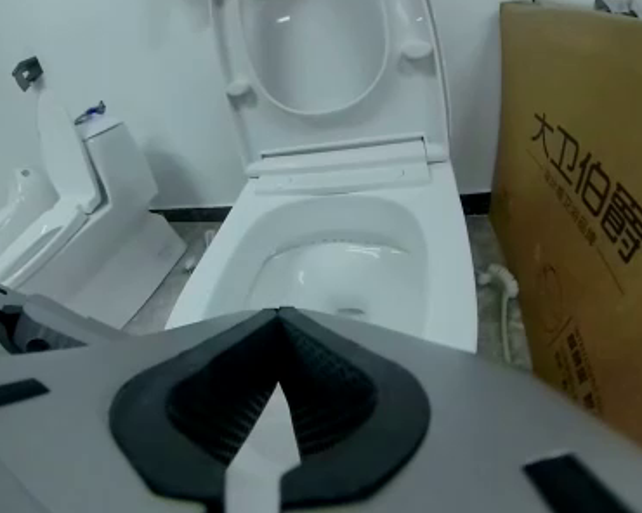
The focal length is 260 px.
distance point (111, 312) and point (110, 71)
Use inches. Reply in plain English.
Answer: The distance from point (111, 312) to point (110, 71) is 37.4 inches.
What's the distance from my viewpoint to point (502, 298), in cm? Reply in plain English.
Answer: Point (502, 298) has a depth from the camera of 66.3 centimeters.
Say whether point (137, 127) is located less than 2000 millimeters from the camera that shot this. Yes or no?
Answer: Yes.
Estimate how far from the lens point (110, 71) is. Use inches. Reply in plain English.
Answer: Point (110, 71) is at a depth of 25.6 inches.
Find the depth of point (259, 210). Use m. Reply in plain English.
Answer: Point (259, 210) appears at a camera distance of 0.432 meters.
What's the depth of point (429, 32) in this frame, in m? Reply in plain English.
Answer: Looking through the camera, point (429, 32) is about 0.273 meters away.
